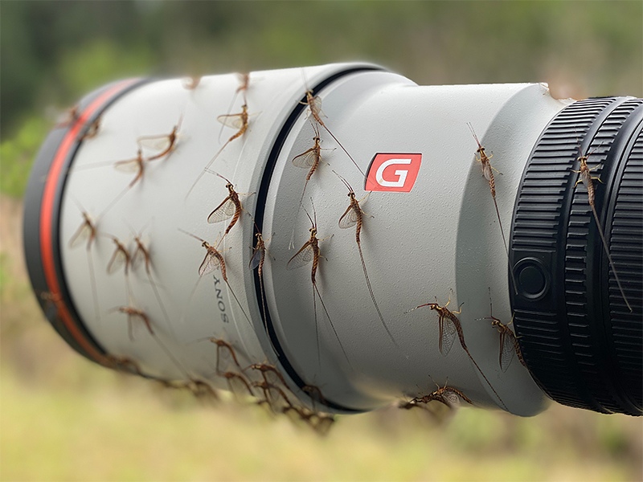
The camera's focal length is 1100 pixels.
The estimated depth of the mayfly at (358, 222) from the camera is 14.4 in.
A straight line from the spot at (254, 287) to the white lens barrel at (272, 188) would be 1.4 in long.
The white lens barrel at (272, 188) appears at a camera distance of 15.1 in.
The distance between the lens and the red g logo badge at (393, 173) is 14.4 in.
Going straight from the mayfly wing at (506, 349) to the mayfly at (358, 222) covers 2.5 in.
